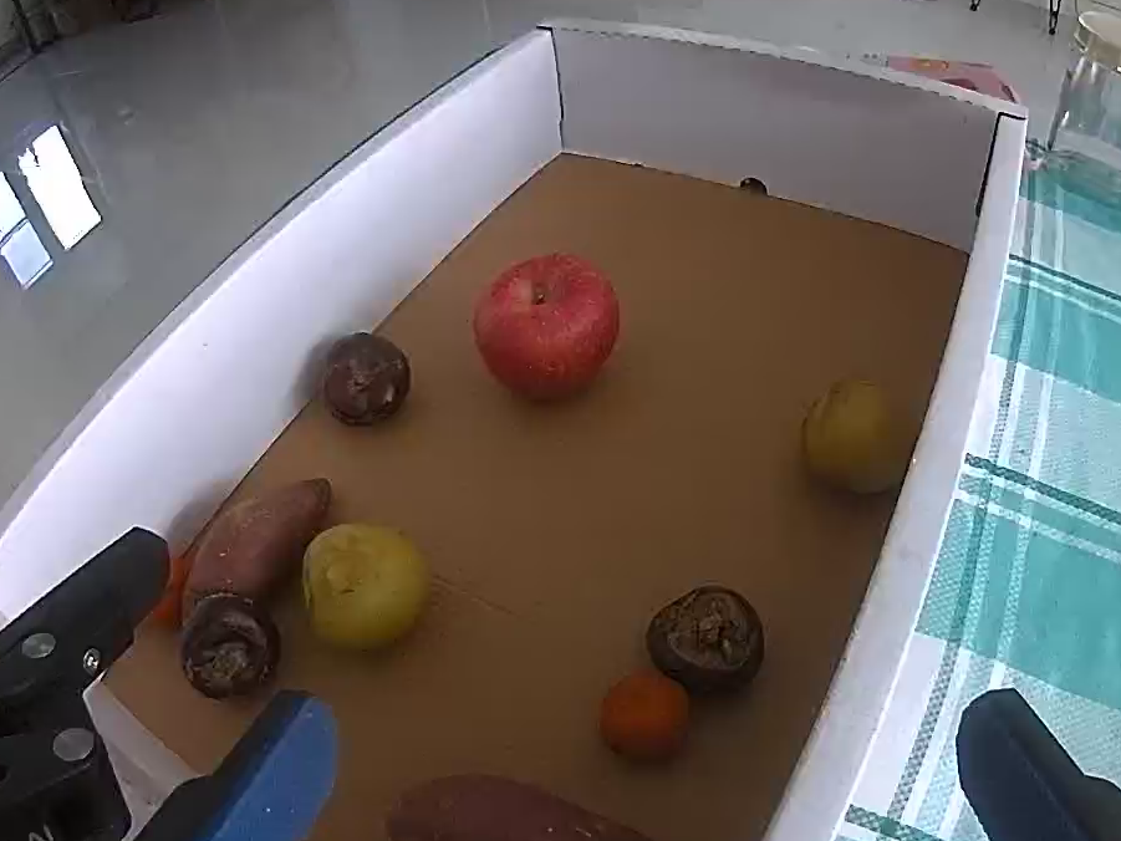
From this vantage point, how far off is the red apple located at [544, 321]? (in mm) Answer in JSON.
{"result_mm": 319}
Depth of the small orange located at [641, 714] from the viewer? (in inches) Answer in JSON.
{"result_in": 9.7}
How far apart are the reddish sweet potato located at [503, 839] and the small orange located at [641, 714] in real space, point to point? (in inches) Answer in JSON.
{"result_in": 2.4}
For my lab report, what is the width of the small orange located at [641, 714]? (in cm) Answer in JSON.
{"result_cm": 3.0}
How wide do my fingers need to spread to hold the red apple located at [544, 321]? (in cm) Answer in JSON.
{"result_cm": 6.3}
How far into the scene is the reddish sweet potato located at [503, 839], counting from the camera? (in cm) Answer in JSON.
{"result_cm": 22.4}
